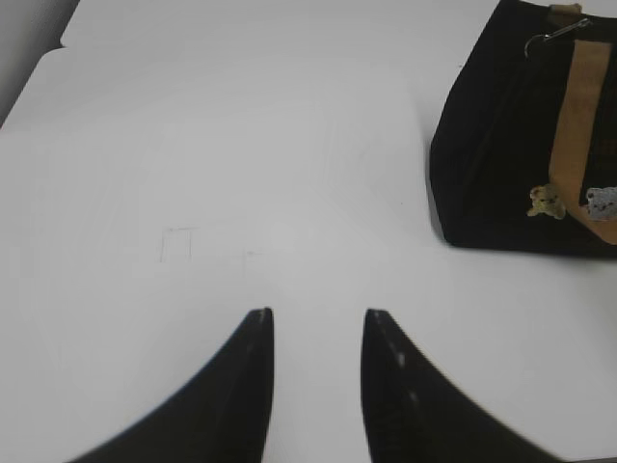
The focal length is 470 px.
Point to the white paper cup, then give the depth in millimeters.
Not in frame
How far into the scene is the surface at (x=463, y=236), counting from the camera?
342 mm
